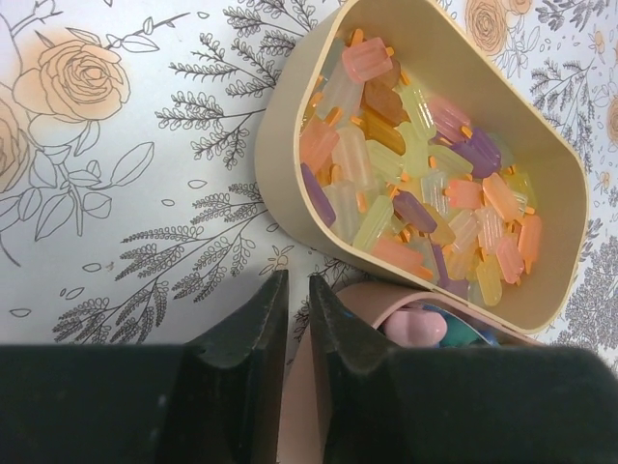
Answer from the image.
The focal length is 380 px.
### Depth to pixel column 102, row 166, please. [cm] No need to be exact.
roughly 13 cm

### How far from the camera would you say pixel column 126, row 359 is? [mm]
roughly 33 mm

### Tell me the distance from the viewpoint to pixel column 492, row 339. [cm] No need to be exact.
roughly 20 cm

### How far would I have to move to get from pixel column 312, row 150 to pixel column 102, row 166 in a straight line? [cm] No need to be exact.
roughly 7 cm

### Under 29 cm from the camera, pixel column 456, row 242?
yes

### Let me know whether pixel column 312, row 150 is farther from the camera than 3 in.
yes

